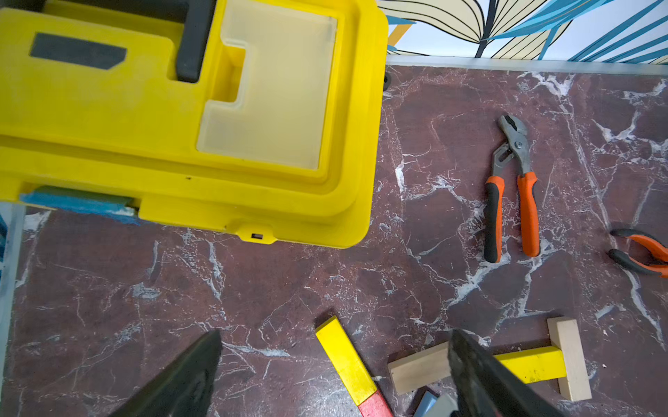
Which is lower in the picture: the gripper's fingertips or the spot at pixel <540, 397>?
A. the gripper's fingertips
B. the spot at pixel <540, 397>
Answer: B.
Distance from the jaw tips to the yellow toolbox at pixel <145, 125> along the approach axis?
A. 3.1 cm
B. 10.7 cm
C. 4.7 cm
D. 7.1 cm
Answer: D.
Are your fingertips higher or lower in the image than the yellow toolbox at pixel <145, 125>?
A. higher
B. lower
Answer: B.
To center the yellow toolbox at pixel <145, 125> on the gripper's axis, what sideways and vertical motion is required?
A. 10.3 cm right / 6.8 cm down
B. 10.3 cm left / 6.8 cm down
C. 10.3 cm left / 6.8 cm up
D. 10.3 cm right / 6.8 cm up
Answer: C.
